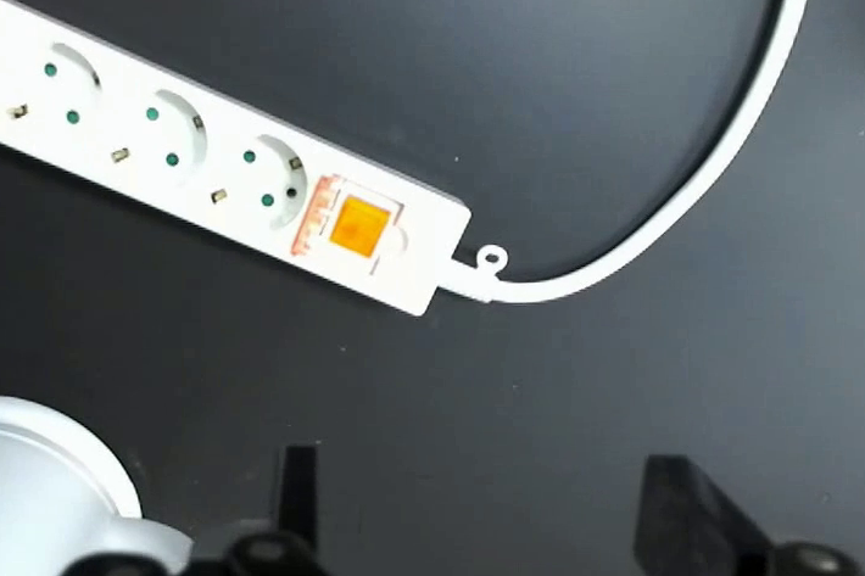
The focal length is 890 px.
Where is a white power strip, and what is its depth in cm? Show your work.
Location: (77, 102)
Endpoints: (18, 149), (69, 27)
Apparent size = sqrt((69 - 18)^2 + (149 - 27)^2) = 132 px
Physical size ≈ 5.0 cm
Distance = focal length * physical size / apparent size = 890 * 5.0 / 132 = 33.7 cm
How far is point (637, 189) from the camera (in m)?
0.402
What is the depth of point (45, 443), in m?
0.406
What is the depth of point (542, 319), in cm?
42.3
